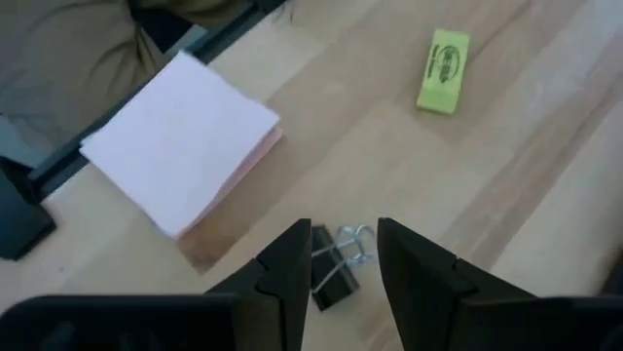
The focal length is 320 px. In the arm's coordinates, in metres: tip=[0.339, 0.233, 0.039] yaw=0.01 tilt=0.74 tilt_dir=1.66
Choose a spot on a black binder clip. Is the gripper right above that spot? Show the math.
Black binder clip: at (331, 275)
Spot straight below the gripper: (341, 249)
Error right in the image ≈ -0.005 m
Error up in the image ≈ -0.012 m
Image right, in the arm's axes = (cos(yaw), sin(yaw)) = (cos(0.01), sin(0.01)) = (1.000, 0.010)
Image up, in the arm's axes = (-sin(yaw), cos(yaw)) = (-0.010, 1.000)
Move = error right × image right + error up × image up = -0.005 × (1.000, 0.010) + (-0.012) × (-0.010, 1.000) = (-0.005, -0.012) m
Target = tip + move = (0.339, 0.233) + (-0.005, -0.012) = (0.334, 0.221) m
Distance to move = √((-0.005)² + (-0.012)²) = 0.013 m
Lined up (within 0.02 m)? 0.013 < 0.02, so yes
